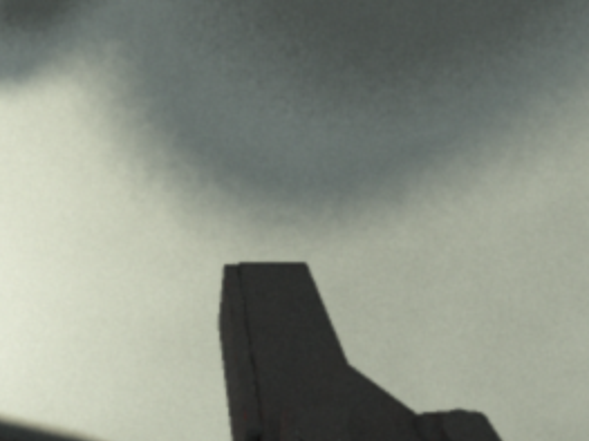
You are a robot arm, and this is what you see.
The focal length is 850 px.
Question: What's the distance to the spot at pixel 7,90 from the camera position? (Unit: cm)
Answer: 13.7 cm from the camera.

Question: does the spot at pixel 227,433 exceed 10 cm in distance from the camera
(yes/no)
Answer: Yes

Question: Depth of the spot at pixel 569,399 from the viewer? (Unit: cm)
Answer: About 18.1 cm.

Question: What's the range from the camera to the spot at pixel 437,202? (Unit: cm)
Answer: I'd say 15.9 cm.

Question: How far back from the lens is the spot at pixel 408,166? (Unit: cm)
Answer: Around 15.5 cm.

